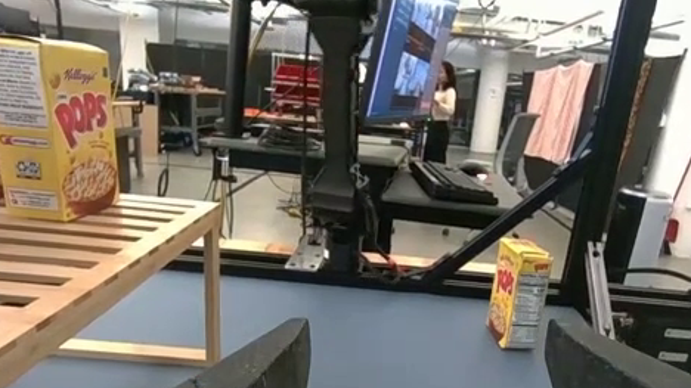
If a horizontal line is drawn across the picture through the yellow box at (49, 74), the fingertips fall below it.
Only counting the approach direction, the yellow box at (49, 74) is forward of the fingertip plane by 238 mm.
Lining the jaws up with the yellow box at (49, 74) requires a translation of 234 mm to the left and 61 mm up.
